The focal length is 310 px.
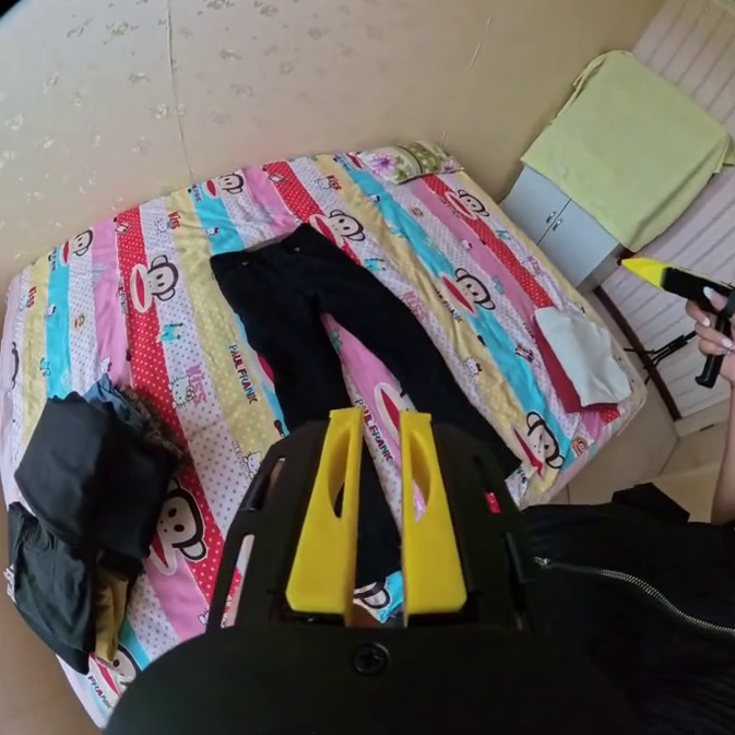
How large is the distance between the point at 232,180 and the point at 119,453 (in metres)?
1.335

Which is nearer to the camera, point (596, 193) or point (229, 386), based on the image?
point (229, 386)

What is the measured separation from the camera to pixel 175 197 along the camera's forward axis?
121.0 cm

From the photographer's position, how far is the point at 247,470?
72.5 cm

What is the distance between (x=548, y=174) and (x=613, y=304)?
1460 millimetres

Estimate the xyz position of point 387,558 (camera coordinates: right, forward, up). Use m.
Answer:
(0.044, 0.663, -0.471)

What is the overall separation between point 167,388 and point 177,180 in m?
1.104

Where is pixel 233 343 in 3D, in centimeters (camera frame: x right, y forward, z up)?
(-40.2, 88.0, 8.0)

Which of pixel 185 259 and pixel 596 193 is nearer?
pixel 185 259

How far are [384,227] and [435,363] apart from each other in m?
0.679

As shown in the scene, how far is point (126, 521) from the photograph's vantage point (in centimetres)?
50.7

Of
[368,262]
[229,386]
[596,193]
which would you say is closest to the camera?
[229,386]

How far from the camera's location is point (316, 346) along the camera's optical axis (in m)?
0.907

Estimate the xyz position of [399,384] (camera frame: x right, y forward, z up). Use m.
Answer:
(0.095, 0.923, -0.052)

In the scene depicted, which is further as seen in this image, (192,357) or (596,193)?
(596,193)

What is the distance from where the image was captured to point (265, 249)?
3.569ft

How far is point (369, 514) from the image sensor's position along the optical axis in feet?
2.325

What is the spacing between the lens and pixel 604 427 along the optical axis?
99.2cm

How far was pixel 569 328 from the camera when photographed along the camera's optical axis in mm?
1022

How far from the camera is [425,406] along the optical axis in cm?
84.5

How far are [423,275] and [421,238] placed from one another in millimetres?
235

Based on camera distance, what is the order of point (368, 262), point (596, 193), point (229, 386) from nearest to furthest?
point (229, 386) < point (368, 262) < point (596, 193)

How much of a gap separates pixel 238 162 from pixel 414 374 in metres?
1.371
